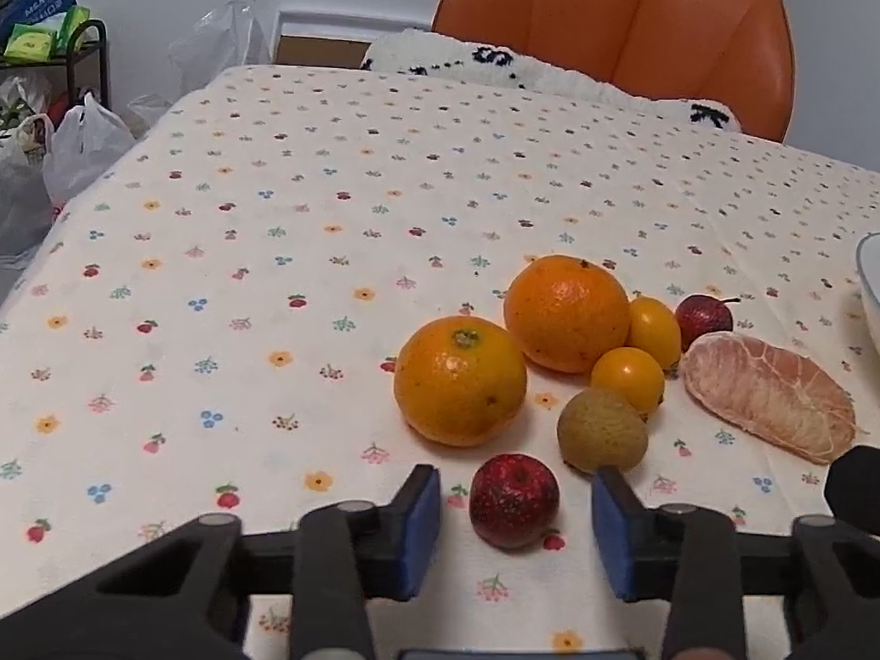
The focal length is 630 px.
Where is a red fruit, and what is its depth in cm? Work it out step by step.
Position in the image: (515, 500)
Opposite edges: (514, 453), (514, 551)
Span in pixels = 551 - 453 = 98 px
Real span ~ 2.6 cm
Depth = focal length * real span / span in pixels = 630 * 2.6 / 98 = 16.7 cm
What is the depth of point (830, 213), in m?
0.429
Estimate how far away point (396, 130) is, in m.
0.368
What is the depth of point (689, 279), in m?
0.298
